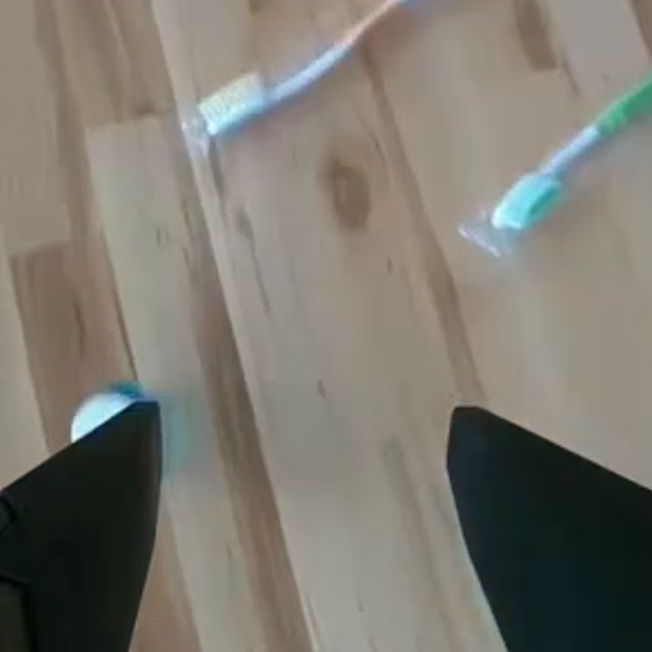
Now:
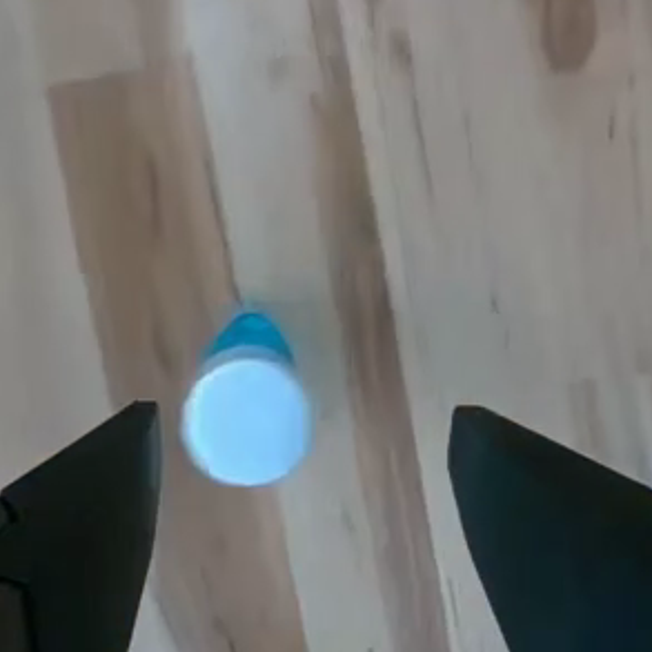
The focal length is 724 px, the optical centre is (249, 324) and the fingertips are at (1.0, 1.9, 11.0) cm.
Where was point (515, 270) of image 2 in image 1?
[333, 365]
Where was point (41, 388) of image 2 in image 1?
[0, 466]
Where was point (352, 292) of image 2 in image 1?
[220, 387]
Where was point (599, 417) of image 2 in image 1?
[406, 469]
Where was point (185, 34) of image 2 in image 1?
[99, 216]
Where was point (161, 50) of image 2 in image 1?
[84, 227]
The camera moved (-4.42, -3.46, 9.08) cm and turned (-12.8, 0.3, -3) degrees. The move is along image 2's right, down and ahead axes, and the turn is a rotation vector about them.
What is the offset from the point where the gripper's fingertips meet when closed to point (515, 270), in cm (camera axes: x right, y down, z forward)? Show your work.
Match in image 1: (333, 365)
Lens distortion: small
Without the rotation = (333, 365) rotated by (12.8, -0.3, 3) degrees = (332, 207)
Parallax in x = 332 − 515 = -183 px
Pixels from centre = 332 − 249 = 83 px
Depth = (focal length × move right − pixels from centre × move ahead) ÷ parallax = (724 × (-4.42) − 83 × 9.08) ÷ (-183) = (-3200.08 − 753.64) ÷ (-183) = -3953.72 ÷ (-183) = 21.6 cm
Right of the camera = (x − centre x) × depth ÷ focal length = (515 − 249) × 21.6 ÷ 724 = 7.9 cm
Down from the camera = (y − centre y) × depth ÷ focal length = (270 − 324) × 21.6 ÷ 724 = -1.6 cm
From the fingertips = (right, down, depth) − fingertips = (7.9, -1.6, 21.6) − (1.0, 1.9, 11.0) = (6.9, -3.5, 10.6) cm
Is that point where the fingertips would close? no
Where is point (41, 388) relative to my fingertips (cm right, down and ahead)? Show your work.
Match in image 1: (0, 466)
Lens distortion: small
Without the rotation = (0, 466) rotated by (12.8, -0.3, 3) degrees = (-3, 290)
Parallax in y = 290 − 388 = -98 px
Pixels from centre = 290 − 324 = -34 px
Depth = (focal length × move down − pixels from centre × move ahead) ÷ parallax = (724 × (-3.46) − (-34) × 9.08) ÷ (-98) = (-2505.04 − (-308.72)) ÷ (-98) = -2196.32 ÷ (-98) = 22.4 cm
Right of the camera = (x − centre x) × depth ÷ focal length = (41 − 249) × 22.4 ÷ 724 = -6.4 cm
Down from the camera = (y − centre y) × depth ÷ focal length = (388 − 324) × 22.4 ÷ 724 = 2.0 cm
From the fingertips = (right, down, depth) − fingertips = (-6.4, 2.0, 22.4) − (1.0, 1.9, 11.0) = (-7.4, 0.1, 11.4) cm
Is that point where the fingertips would close? no
